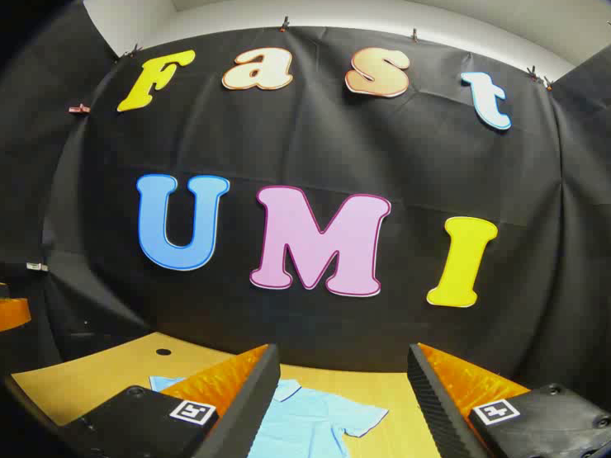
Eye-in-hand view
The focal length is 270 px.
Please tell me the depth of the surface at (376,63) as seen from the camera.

It's 753 mm away.

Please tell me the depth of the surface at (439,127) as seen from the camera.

It's 699 mm away.

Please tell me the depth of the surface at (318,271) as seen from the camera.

It's 703 mm away.

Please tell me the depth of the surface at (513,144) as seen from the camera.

It's 669 mm away.

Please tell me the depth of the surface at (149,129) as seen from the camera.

It's 707 mm away.

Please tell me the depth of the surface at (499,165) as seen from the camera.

It's 670 mm away.

